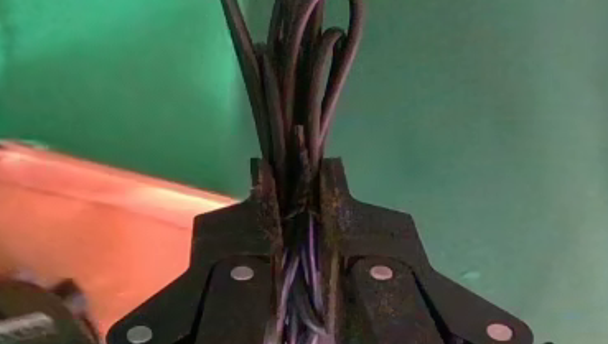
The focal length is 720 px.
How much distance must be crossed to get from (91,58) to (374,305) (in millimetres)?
364

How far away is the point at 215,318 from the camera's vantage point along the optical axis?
4.01 inches

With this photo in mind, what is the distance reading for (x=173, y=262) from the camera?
0.44 meters

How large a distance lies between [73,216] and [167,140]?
3.27 inches

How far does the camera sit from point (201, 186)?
0.47 m

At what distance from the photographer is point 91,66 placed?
0.43 m

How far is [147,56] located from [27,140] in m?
0.10

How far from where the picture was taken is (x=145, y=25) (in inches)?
18.16

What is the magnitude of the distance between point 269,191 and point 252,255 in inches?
0.99

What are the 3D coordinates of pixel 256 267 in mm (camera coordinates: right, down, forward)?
(-8, 15, 115)

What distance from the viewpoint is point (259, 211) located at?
0.437 feet

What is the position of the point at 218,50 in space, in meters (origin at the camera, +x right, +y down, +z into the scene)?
(-0.061, -0.085, 0.500)

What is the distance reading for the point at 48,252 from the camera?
15.18 inches

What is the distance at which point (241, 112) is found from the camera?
0.50m

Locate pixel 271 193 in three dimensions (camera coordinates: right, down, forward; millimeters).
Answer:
(-7, 4, 140)

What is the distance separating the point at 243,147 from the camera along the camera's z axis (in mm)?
494

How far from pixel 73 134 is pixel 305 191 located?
0.29 meters
